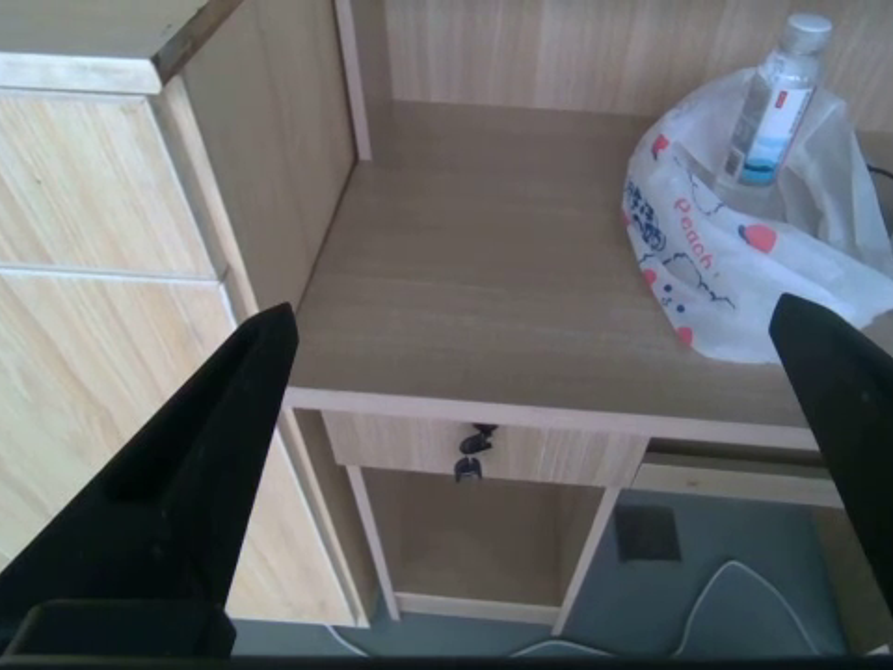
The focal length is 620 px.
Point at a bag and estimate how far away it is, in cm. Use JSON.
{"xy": [724, 259], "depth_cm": 47.9}
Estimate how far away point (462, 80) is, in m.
0.716
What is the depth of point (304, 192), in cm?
51.7
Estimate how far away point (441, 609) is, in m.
0.967
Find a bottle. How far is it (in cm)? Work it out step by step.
Position in the image: (786, 77)
Edge pixels: (746, 96), (799, 119)
Apparent span = √((799 - 746)² + (119 - 96)²) = 58 px
True span ≈ 5.0 cm
Distance = focal length · true span / apparent span = 620 · 5.0 / 58 = 53.4 cm
